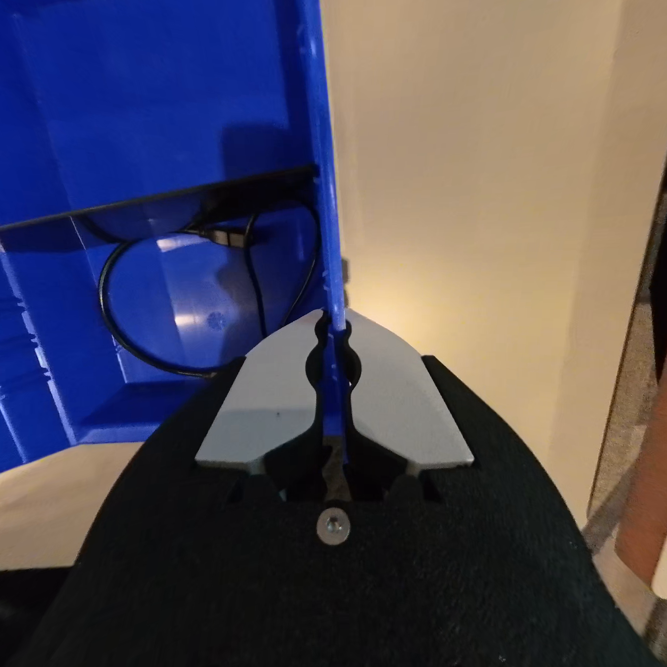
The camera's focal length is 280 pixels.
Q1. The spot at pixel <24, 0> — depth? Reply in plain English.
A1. It's about 16.3 cm away.

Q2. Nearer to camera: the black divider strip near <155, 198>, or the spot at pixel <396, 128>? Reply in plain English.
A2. It looks like the black divider strip near <155, 198> is nearer.

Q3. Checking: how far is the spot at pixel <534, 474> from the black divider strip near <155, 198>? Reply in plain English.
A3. 18.3 cm

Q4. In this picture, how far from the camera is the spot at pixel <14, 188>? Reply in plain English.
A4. It's roughly 16.7 cm from the lens.

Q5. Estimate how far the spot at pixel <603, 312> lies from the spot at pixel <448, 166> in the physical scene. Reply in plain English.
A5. Looks like 17.9 cm.

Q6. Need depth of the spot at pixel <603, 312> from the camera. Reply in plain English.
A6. Maybe 23.5 cm.

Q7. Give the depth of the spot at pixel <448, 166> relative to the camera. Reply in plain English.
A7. Somewhere near 20.5 cm.

